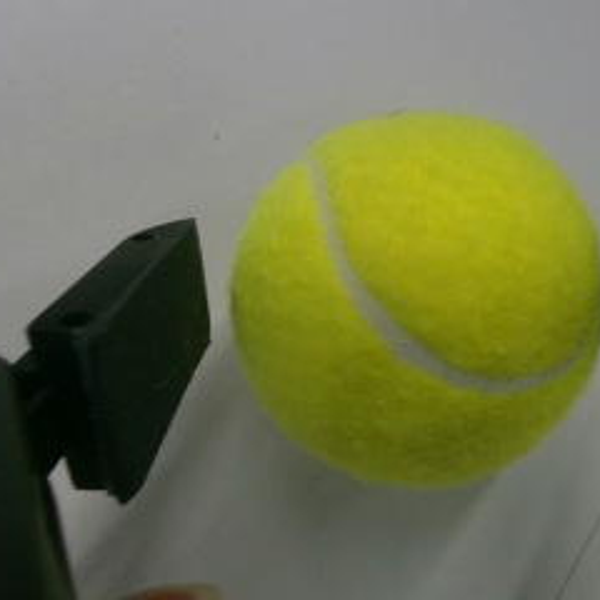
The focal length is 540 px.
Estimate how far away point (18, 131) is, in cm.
12.9
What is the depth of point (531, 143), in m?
0.163
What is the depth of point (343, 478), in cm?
12.1
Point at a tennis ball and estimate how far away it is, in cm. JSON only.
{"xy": [418, 288], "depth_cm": 7.0}
